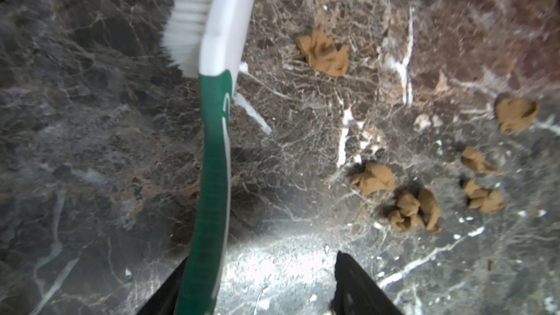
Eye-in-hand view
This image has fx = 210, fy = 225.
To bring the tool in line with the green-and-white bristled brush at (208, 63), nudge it left.
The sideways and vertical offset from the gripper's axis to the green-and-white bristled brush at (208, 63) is 2.5 cm to the left and 7.7 cm up.
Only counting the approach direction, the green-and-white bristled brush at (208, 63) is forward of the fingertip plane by 3.5 cm.
